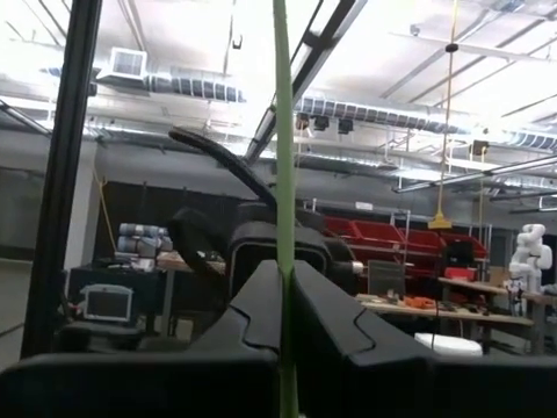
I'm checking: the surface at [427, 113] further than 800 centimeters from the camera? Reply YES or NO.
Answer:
NO
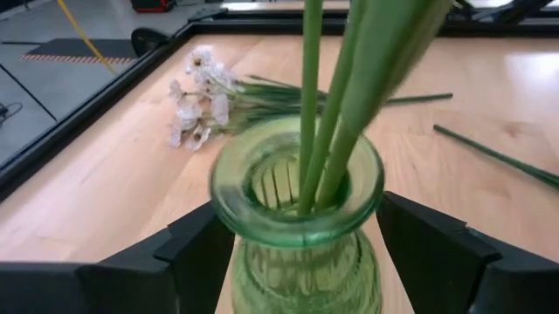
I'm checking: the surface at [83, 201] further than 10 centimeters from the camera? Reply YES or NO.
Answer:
YES
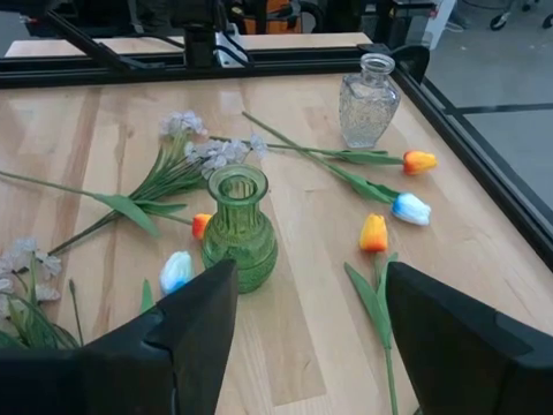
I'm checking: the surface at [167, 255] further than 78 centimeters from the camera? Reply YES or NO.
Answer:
NO
